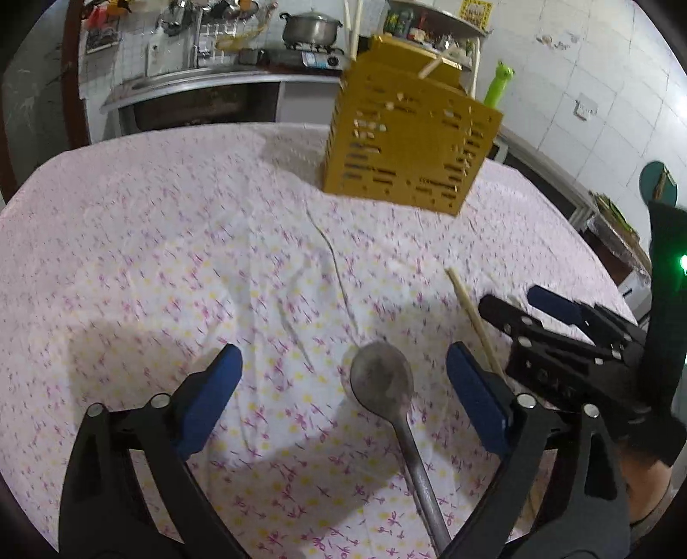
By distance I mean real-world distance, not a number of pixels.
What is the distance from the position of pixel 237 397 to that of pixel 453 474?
121 mm

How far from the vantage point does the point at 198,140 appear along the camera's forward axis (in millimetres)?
274

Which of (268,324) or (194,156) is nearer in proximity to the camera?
(268,324)

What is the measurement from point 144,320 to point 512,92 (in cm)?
208.5

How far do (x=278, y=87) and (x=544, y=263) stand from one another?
941 mm

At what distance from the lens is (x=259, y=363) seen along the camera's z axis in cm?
12.8

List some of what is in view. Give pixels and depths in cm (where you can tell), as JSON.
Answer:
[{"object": "metal spoon", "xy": [381, 382], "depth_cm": 12.9}, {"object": "flowered tablecloth", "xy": [171, 259], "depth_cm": 15.5}, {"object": "chopstick", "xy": [469, 313], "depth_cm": 18.2}, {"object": "pot", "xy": [312, 26]}]

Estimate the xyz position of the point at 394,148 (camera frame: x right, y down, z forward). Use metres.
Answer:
(0.045, -0.111, 0.214)

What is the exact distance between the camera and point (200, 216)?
0.612 feet

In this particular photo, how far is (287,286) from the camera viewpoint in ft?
0.54

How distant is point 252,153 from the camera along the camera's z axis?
0.27m

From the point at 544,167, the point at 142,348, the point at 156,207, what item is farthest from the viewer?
the point at 544,167

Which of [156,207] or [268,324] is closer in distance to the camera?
[268,324]

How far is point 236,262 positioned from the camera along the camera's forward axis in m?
0.17

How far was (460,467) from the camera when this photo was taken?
0.11 m

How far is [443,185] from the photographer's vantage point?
246mm

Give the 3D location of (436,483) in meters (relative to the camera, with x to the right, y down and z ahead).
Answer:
(0.049, 0.109, 0.099)

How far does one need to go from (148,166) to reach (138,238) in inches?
4.97
